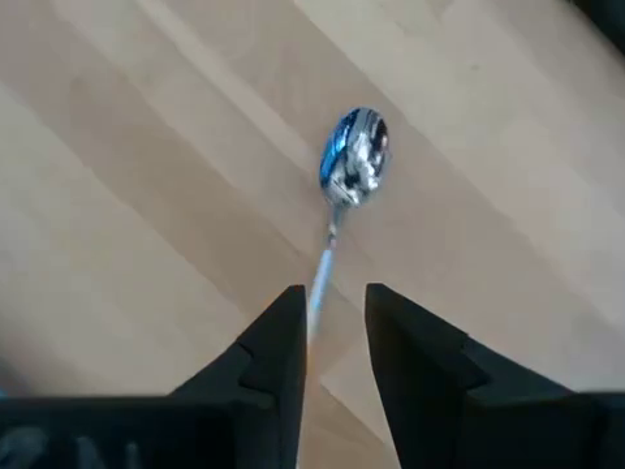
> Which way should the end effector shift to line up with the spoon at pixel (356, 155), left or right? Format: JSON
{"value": "right"}
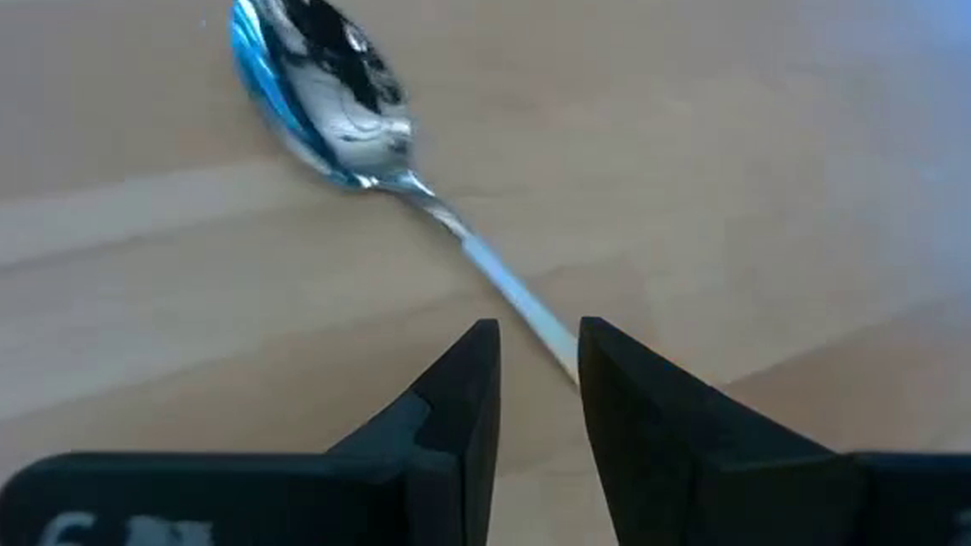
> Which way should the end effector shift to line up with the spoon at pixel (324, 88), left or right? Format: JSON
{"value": "left"}
